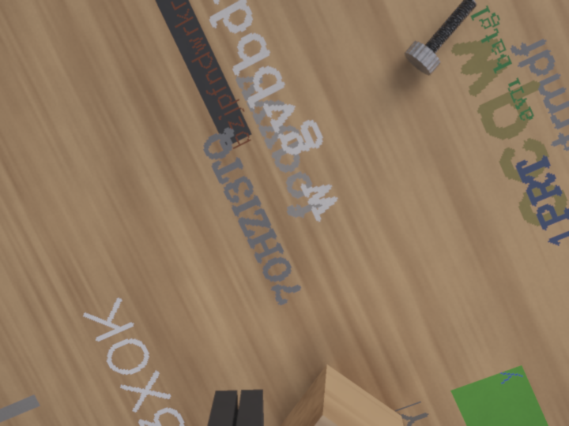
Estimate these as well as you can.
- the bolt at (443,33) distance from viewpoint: 5.0 in
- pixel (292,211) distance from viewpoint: 5.7 in
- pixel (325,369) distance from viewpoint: 5.8 in
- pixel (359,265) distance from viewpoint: 5.7 in
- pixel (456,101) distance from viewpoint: 5.3 in
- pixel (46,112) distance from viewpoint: 6.0 in
